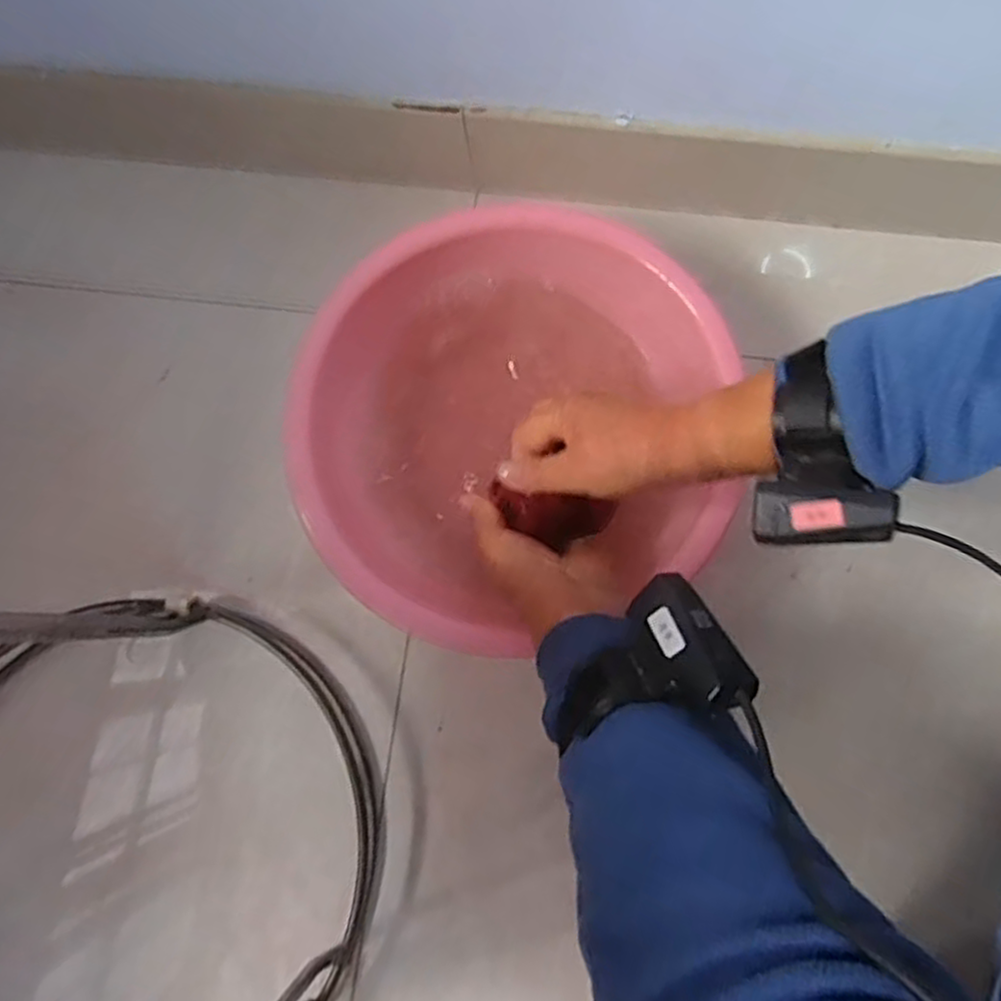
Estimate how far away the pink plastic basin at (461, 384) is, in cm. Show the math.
Opposite edges: (290, 488), (741, 488)
Real size ≈ 35.1 cm
Size in pixels = 741 − 290 = 451 px
Focal length ≈ 740 px
Distance from the camera = focal length × real size ÷ size in pixels = 740 × 35.1 ÷ 451 = 57.6 cm
